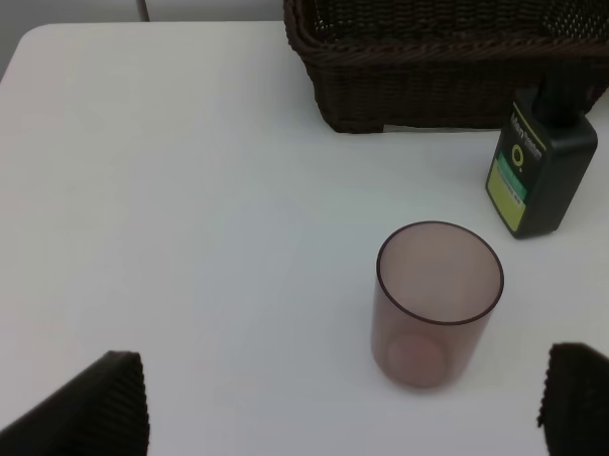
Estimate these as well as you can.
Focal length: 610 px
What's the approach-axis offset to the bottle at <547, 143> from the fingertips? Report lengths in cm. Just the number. 27.5
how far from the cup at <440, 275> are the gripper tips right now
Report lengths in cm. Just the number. 26.3
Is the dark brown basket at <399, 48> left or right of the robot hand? right
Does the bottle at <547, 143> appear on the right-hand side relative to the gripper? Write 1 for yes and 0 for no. 1
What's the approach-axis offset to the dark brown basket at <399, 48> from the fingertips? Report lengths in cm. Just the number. 36.1
